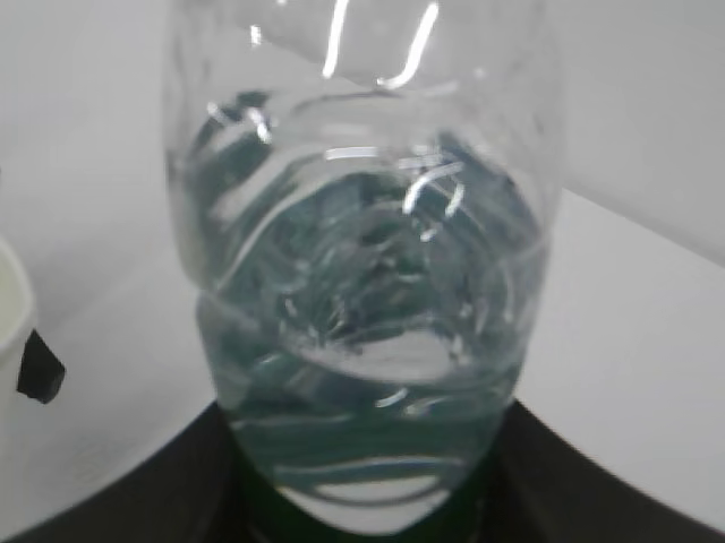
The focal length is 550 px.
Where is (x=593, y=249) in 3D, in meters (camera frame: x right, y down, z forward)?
(0.187, -0.001, 0.458)

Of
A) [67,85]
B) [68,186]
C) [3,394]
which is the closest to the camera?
[3,394]

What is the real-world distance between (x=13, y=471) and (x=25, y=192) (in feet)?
0.604

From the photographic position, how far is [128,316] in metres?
0.303

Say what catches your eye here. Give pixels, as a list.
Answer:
- bottle [363, 226]

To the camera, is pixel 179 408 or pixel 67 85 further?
pixel 67 85

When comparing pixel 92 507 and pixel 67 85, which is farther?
pixel 67 85

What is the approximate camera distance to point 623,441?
12.82 inches

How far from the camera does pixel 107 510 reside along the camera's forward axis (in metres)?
0.064

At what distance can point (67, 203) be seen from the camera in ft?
1.154

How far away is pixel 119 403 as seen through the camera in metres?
0.267

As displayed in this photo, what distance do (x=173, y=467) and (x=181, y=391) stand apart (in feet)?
0.719

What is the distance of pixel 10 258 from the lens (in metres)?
0.307

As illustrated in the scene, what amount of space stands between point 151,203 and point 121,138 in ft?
0.245

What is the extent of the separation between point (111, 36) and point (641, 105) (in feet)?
1.521

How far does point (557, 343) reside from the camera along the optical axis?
371 millimetres

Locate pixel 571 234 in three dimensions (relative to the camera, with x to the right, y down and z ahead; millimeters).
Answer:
(172, -13, 466)

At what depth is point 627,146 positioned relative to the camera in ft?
1.559
